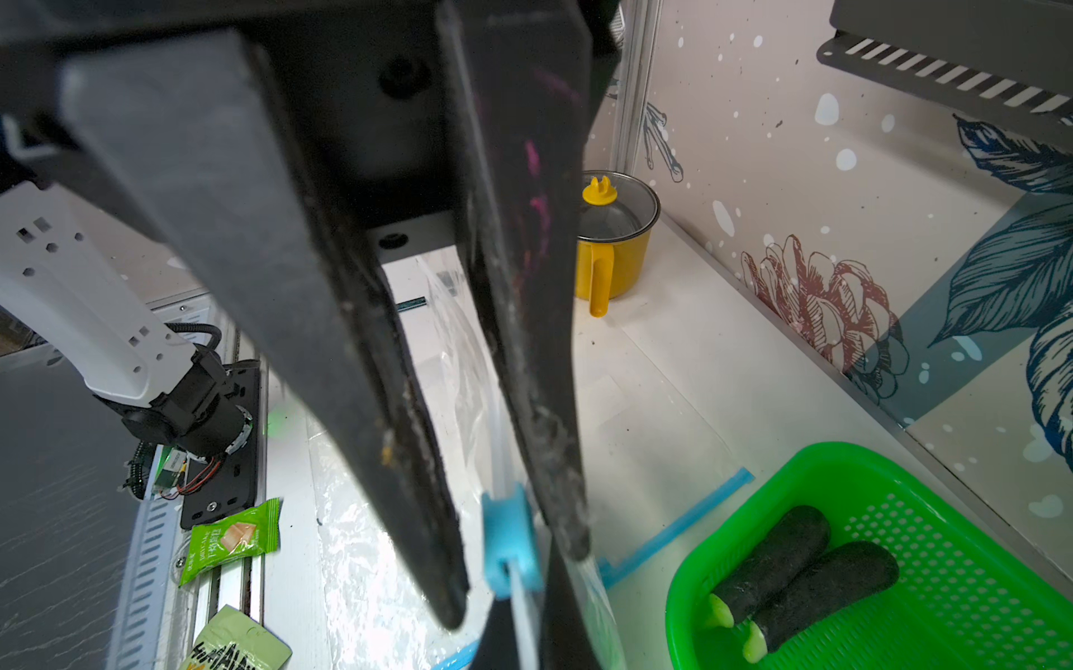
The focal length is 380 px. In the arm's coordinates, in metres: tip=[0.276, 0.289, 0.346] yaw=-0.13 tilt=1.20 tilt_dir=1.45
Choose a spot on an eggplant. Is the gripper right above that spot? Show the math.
Eggplant: pixel (851, 573)
Going straight down, the gripper lands at: (535, 545)
Gap right in the picture: about 0.277 m
Gap up in the picture: about 0.050 m (measured in the arm's xy plane; from this camera angle, the point appears below the landing spot)
Picture right, in the arm's axes = (cos(yaw), sin(yaw)) = (cos(-0.13), sin(-0.13)) = (0.992, -0.130)
Picture up, in the arm's axes = (-sin(yaw), cos(yaw)) = (0.130, 0.992)
Move = gap right * picture right + gap up * picture up = 0.277 * (0.992, -0.130) + 0.050 * (0.130, 0.992) = (0.281, 0.014) m
New position = tip + move = (0.276, 0.289) + (0.281, 0.014) = (0.557, 0.303) m
Length of the move = sqrt(0.281^2 + 0.014^2) = 0.281 m
Lined up (within 0.02 m)? 0.281 >= 0.02, so no
